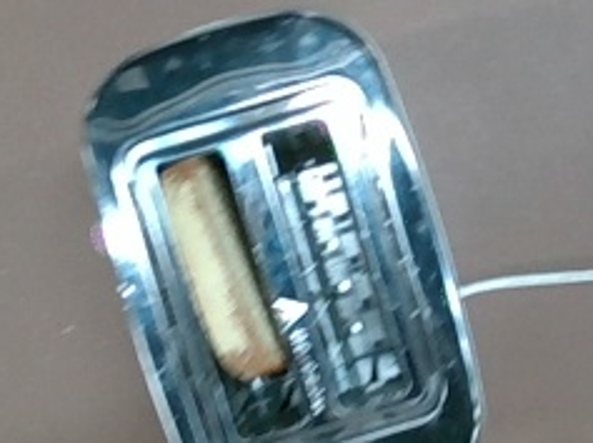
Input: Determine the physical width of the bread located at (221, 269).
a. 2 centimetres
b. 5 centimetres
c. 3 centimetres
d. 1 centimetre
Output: c
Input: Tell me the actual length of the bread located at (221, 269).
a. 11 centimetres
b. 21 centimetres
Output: a
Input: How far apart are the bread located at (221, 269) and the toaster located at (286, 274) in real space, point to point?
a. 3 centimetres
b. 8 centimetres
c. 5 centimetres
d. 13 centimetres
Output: a
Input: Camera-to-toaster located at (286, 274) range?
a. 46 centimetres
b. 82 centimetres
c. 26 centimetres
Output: a
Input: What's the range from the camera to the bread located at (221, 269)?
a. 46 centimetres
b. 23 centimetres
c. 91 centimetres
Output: a
